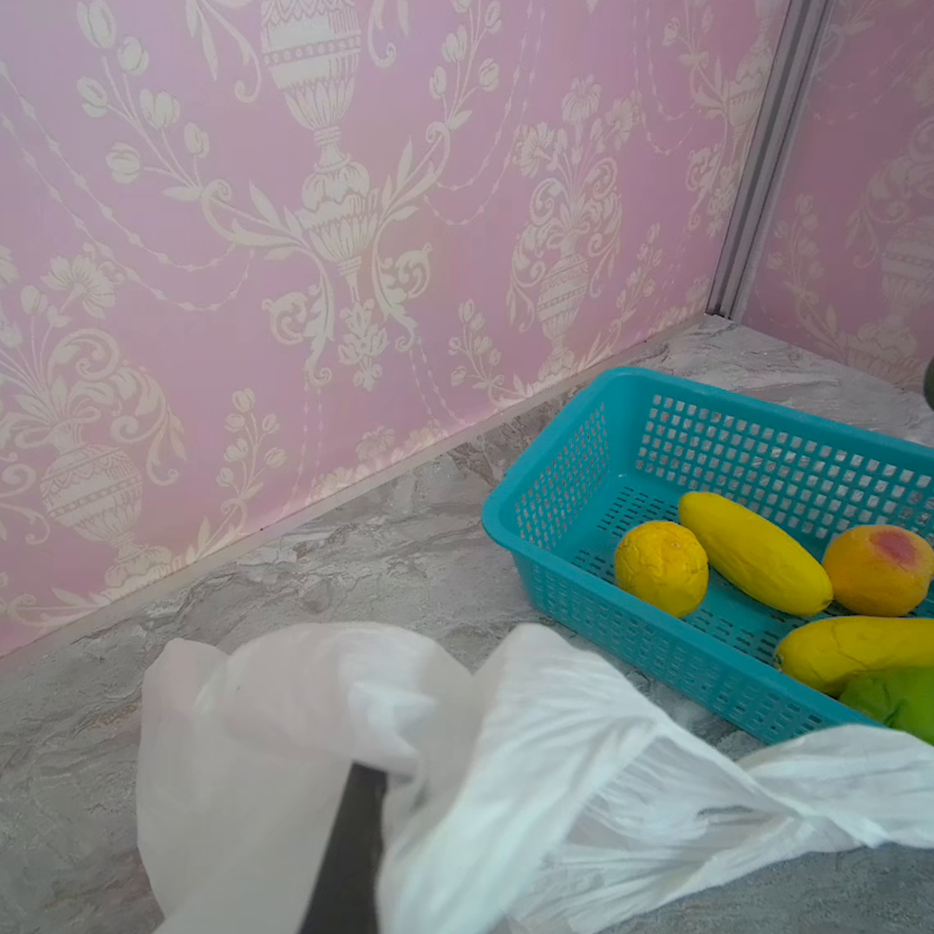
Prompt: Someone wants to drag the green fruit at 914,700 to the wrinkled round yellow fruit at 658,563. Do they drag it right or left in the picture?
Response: Left.

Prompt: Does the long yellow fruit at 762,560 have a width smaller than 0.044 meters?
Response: No.

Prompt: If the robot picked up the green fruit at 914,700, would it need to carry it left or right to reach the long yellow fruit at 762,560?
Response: Left.

